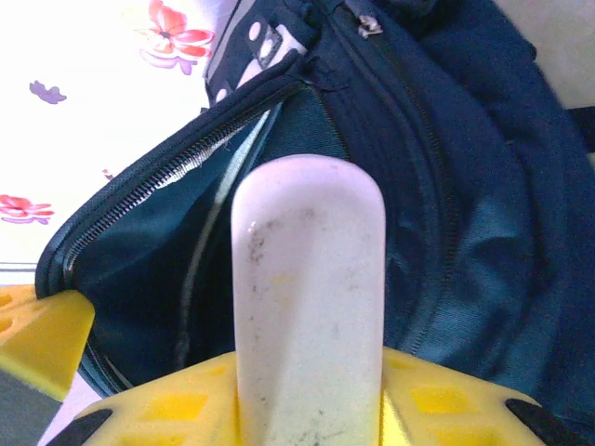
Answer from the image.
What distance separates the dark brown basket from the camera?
not in this picture
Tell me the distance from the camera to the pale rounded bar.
0.065m
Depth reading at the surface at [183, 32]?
0.453m
